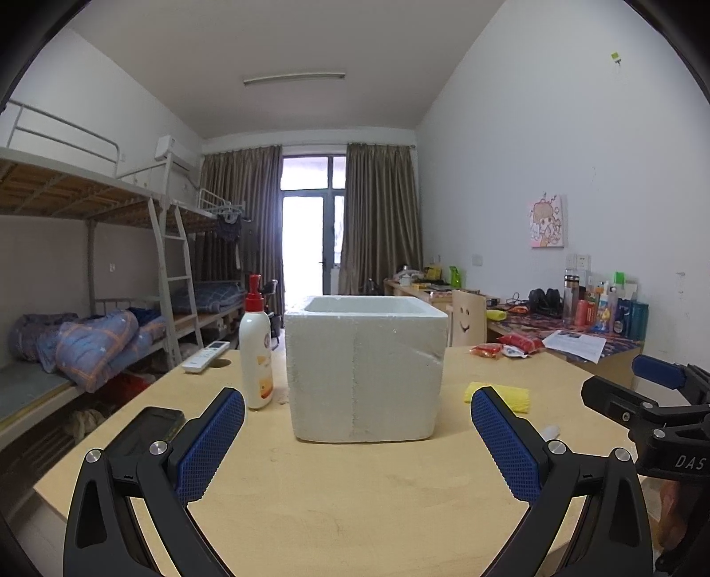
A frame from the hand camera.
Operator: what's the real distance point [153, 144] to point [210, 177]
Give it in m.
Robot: 1.28 m.
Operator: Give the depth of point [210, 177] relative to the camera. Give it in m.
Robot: 3.42 m.
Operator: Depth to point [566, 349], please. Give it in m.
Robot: 0.62 m.
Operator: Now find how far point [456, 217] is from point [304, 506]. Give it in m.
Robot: 2.82 m.
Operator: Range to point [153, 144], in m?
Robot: 2.15 m.
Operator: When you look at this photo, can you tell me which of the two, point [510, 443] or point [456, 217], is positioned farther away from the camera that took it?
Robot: Point [456, 217].
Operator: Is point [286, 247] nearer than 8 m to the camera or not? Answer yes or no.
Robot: Yes.
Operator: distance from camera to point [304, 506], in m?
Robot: 0.20 m.
